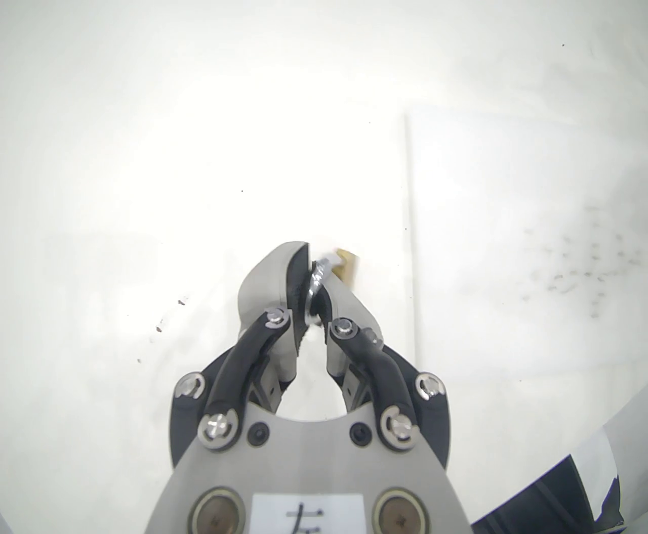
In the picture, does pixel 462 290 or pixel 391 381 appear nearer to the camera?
pixel 391 381

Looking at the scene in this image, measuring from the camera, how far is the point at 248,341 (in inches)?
3.20

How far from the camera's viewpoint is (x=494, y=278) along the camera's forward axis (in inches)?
6.96

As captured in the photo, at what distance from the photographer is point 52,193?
16.4 cm

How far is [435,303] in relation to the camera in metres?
0.175

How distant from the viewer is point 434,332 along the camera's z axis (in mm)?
175

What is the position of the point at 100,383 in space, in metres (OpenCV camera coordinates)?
(-0.152, 0.083, 0.162)

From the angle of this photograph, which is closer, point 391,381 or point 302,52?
point 391,381

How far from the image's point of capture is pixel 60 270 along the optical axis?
6.40 inches

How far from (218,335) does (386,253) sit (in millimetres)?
132

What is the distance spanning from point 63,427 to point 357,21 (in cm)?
38.2

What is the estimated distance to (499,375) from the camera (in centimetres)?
17.6

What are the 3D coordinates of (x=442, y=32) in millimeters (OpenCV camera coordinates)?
(105, -194, 184)

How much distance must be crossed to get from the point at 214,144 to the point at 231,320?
12.7cm

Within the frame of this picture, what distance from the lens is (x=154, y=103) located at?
0.558ft

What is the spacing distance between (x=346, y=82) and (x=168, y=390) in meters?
0.260

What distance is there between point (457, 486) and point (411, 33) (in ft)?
1.180

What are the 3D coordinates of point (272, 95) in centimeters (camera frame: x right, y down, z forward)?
(-3.2, -12.7, 17.5)

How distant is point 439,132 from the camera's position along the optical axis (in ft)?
0.590

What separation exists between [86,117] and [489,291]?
1.077 ft
